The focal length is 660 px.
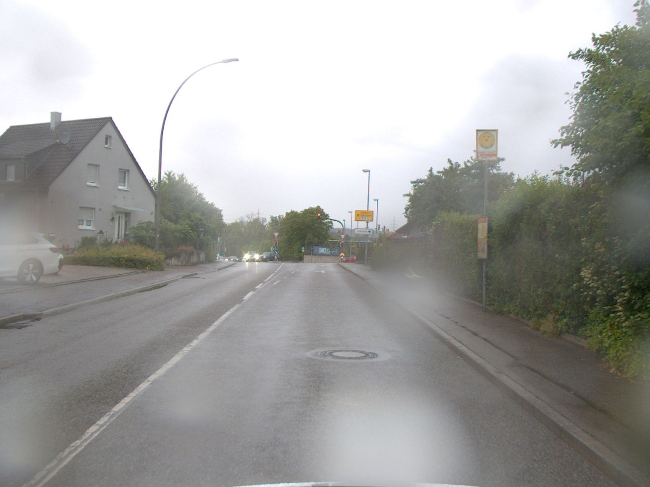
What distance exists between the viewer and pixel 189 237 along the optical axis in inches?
1640

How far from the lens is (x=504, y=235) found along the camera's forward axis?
487 inches

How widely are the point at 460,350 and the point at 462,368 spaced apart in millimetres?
1181

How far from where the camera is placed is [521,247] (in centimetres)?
1158

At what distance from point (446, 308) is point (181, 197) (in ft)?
209

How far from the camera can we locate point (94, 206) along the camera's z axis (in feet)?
136

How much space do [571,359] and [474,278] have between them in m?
7.19

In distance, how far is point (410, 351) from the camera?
9204 mm

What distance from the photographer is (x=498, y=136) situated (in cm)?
1373

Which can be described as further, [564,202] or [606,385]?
[564,202]

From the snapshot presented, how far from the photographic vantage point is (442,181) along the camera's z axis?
25982 mm

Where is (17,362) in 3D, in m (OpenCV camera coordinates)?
(-3.88, 1.43, 8.29)

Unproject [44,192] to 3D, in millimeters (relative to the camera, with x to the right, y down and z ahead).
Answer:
(-16334, -2827, 38358)

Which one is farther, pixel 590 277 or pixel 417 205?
pixel 417 205

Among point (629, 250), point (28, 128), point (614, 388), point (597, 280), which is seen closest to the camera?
point (614, 388)

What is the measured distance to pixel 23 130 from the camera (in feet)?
152

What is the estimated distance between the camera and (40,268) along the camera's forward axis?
718 inches

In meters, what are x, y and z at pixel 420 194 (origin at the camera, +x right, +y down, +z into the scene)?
(3.83, -1.87, 26.38)

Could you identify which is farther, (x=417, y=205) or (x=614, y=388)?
(x=417, y=205)

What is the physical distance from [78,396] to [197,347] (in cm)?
302

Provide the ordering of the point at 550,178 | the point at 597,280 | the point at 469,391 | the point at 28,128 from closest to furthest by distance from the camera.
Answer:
the point at 469,391
the point at 597,280
the point at 550,178
the point at 28,128

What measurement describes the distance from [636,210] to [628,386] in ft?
7.38

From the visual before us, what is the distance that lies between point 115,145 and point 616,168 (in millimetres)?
39936
